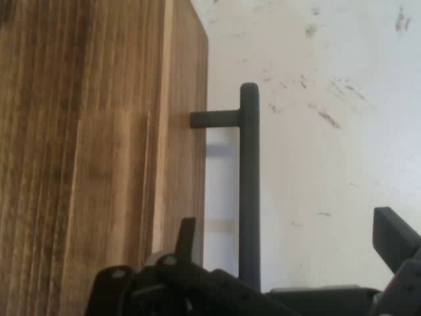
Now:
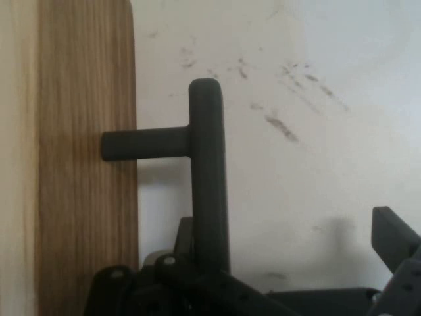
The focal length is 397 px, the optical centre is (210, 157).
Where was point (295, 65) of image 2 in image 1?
[339, 79]
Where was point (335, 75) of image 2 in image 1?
[367, 86]
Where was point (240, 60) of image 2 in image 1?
[302, 76]
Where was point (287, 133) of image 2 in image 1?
[333, 123]
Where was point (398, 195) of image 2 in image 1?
[409, 164]
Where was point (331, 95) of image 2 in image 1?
[363, 98]
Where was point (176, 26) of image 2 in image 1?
[259, 55]
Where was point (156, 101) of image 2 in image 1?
hidden
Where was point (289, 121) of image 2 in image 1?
[334, 115]
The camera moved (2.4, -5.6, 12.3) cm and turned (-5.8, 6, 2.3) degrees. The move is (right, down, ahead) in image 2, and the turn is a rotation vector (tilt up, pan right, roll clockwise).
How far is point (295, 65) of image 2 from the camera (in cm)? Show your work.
In image 1: (339, 79)
Lens distortion: small
Corrected for the turn = (339, 79) rotated by (5.8, -6, -2.3) degrees = (293, 35)
Parallax in y = 35 − 65 = -30 px
Pixels from centre = 35 − 157 = -122 px
Depth = (focal length × move down − pixels from centre × move ahead) / parallax = (397 × (-5.6) − (-122) × 12.3) / (-30) = (-2223.2 − (-1500.6)) / (-30) = -722.6 / (-30) = 24.1 cm
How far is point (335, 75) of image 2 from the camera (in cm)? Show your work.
In image 1: (367, 86)
Lens distortion: small
Corrected for the turn = (367, 86) rotated by (5.8, -6, -2.3) degrees = (320, 41)
Parallax in y = 41 − 75 = -34 px
Pixels from centre = 41 − 157 = -116 px
Depth = (focal length × move down − pixels from centre × move ahead) / parallax = (397 × (-5.6) − (-116) × 12.3) / (-34) = (-2223.2 − (-1426.8)) / (-34) = -796.4 / (-34) = 23.4 cm
